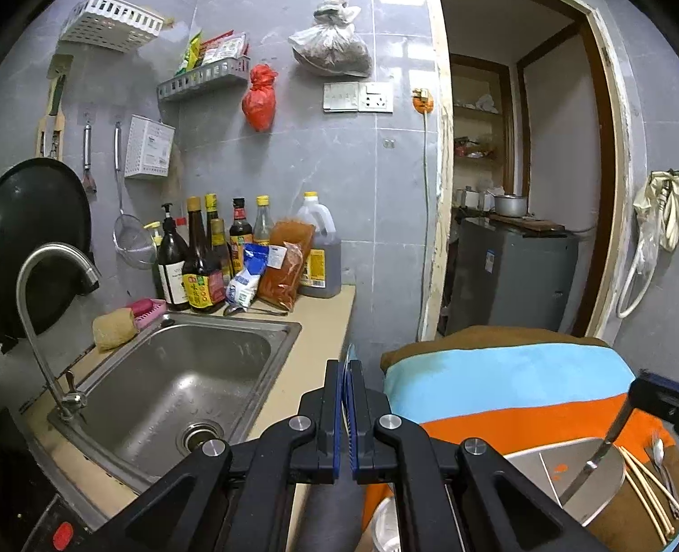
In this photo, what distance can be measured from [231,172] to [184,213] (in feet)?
0.622

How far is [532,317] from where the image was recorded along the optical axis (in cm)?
109.6

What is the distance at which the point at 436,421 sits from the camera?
0.294 m

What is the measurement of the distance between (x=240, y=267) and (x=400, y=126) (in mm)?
549

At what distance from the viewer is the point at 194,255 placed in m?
0.562

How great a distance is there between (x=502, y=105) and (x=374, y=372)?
6.683 ft

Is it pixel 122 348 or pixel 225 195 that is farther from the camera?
pixel 225 195

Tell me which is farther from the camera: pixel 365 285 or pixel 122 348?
pixel 365 285

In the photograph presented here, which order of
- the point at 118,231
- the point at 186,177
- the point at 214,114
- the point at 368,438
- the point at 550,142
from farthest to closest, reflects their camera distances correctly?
the point at 550,142, the point at 186,177, the point at 214,114, the point at 118,231, the point at 368,438

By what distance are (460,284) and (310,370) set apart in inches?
52.39

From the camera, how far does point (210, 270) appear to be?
0.576m

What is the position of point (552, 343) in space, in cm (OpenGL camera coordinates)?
(41.7, -12.4, -41.1)

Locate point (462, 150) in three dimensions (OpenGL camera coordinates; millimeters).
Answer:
(887, 933, -1737)

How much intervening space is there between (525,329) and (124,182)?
3.186 ft

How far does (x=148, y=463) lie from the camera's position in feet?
1.104

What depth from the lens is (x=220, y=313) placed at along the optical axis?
591 millimetres

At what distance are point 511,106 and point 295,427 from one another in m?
2.273

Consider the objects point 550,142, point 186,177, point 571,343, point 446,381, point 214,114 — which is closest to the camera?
point 446,381

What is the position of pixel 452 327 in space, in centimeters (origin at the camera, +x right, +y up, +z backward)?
(71.0, -31.8, -162.1)

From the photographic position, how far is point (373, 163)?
64.9cm

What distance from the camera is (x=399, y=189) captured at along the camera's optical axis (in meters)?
0.663

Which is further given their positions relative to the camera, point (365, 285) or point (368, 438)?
point (365, 285)

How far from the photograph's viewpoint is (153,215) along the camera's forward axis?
2.028 ft
